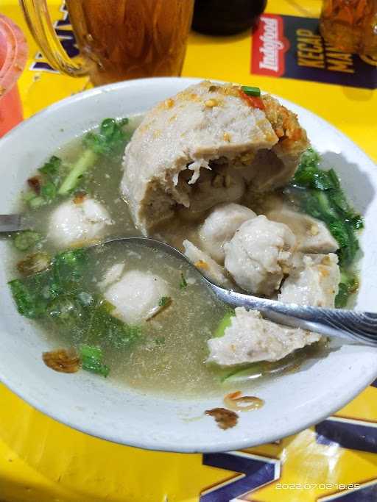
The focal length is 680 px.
Input: Could you estimate how far the small round meatball located at (x=260, y=255) is from the camera? Tell me briefly.
Output: 27.6 centimetres, roughly.
Input: Could you estimate how far the fried shallot flake located at (x=62, y=360) is from the camera? Tell me briefly.
Output: 26.5 centimetres, roughly.
Input: Could you estimate how far the sliced meatball located at (x=208, y=149) is from the camera? Tell me briefly.
Output: 27.8 centimetres, roughly.
Input: Could you estimate how far the spot at pixel (x=81, y=257) is from the camera? Tell me briefly.
Output: 30.2 centimetres, roughly.
Input: Could you estimate how far the spot at pixel (x=55, y=334) is from the camera? Tell me briefly.
Output: 27.6 centimetres, roughly.
